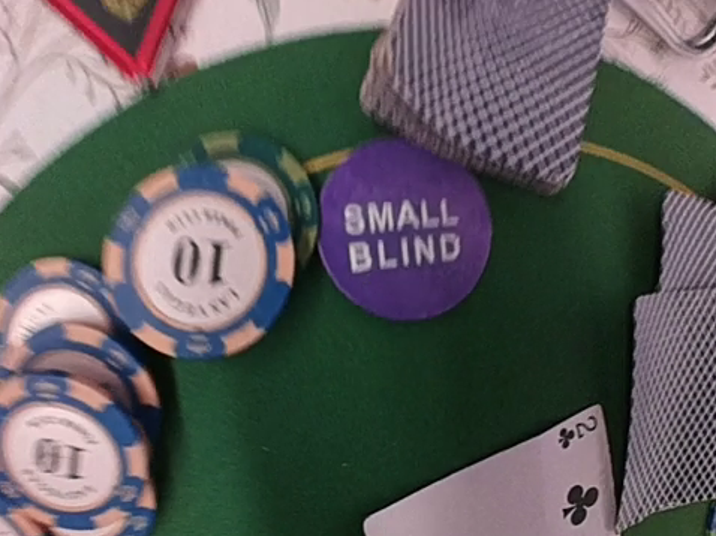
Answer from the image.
Quick one: depth of the blue chip at pixel (x=198, y=250)? -> Approx. 9.5 cm.
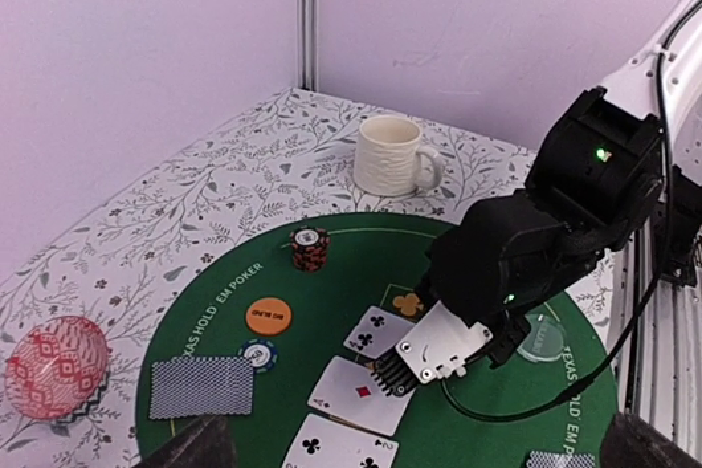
Quick one: depth of the grey-blue-backed playing card at pixel (x=190, y=387)? -> Approx. 36.6 cm.
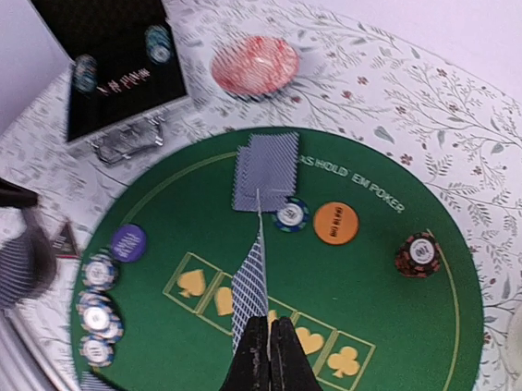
Quick one: depth of the purple small-blind disc at pixel (x=129, y=240)? -> Approx. 34.4 cm.
